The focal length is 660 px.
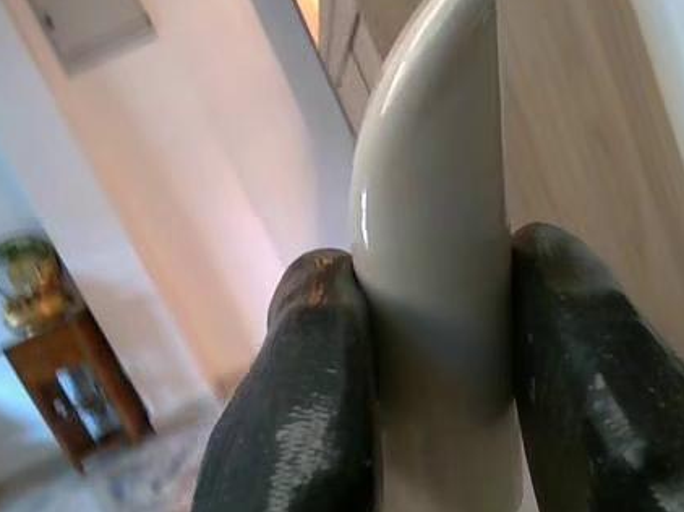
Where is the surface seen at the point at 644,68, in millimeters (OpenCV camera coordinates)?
(519, -321, 1104)

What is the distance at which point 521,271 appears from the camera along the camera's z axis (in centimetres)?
8.3

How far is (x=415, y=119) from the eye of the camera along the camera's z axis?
0.237ft

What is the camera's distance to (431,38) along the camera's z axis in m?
0.069

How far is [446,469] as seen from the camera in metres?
0.091

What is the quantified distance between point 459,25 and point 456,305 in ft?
0.106

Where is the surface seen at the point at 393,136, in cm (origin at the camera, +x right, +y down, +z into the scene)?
(0.6, -1.3, 7.4)

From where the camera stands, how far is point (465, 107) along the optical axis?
0.072m

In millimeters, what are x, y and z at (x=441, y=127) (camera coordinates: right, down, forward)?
(11, -14, 73)

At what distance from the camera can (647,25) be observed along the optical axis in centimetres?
108.2

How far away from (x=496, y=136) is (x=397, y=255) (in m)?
0.018

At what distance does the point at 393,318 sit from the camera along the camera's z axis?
0.082 m

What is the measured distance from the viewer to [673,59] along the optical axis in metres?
1.057

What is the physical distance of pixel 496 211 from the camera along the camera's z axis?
7.9 cm
